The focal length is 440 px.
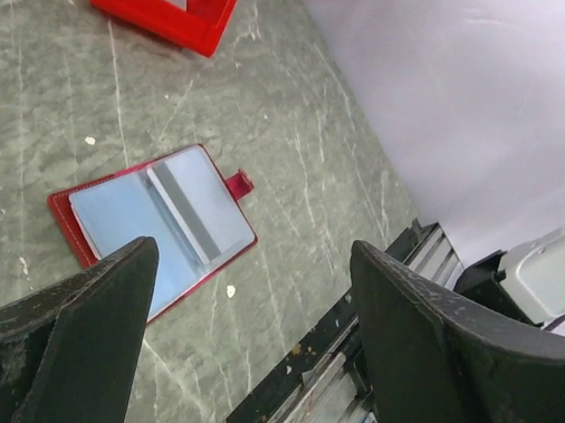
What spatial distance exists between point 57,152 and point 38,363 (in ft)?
0.832

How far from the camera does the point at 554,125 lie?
0.607m

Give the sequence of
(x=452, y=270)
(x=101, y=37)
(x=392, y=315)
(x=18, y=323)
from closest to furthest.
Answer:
(x=18, y=323) → (x=392, y=315) → (x=101, y=37) → (x=452, y=270)

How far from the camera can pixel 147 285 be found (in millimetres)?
140

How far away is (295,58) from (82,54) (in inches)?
12.93

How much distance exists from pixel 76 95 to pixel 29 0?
0.273 feet

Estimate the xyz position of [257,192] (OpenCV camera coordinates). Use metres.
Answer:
(-0.025, -0.019, 0.429)

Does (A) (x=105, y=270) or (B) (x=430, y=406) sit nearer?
(B) (x=430, y=406)

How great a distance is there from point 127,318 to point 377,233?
0.487 m

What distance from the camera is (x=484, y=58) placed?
62.3 cm

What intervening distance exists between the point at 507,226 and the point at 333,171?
1.045 feet

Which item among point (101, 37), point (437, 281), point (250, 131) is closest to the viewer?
point (101, 37)

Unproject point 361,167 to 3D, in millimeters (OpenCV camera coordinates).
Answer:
(109, -61, 615)

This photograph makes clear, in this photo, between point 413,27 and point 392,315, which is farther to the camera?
point 413,27

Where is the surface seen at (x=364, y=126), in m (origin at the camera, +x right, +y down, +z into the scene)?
(0.126, -0.131, 0.679)

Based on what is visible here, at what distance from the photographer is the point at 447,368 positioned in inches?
3.07

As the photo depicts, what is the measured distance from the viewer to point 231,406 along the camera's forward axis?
0.318 meters

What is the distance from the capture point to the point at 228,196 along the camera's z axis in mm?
374

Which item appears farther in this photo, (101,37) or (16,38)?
(101,37)

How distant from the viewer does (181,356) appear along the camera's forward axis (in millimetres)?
303

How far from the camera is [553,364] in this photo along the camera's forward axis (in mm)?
51

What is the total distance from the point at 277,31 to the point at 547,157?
0.416 meters

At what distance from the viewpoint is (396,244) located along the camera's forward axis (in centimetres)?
61.3
